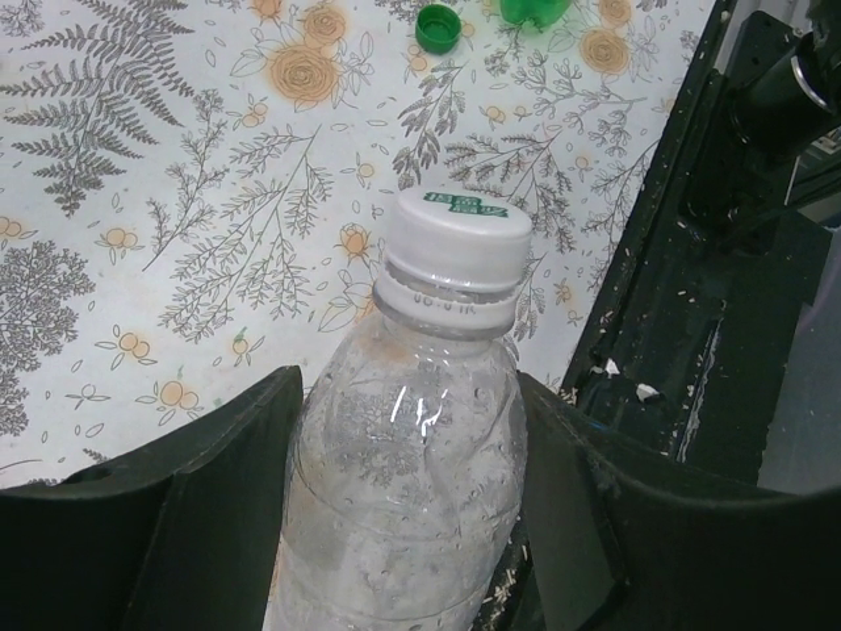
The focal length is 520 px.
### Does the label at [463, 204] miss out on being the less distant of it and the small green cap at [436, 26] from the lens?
no

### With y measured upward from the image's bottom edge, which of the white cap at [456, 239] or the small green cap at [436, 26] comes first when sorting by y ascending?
the white cap

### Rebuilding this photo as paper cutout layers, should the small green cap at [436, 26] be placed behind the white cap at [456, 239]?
yes

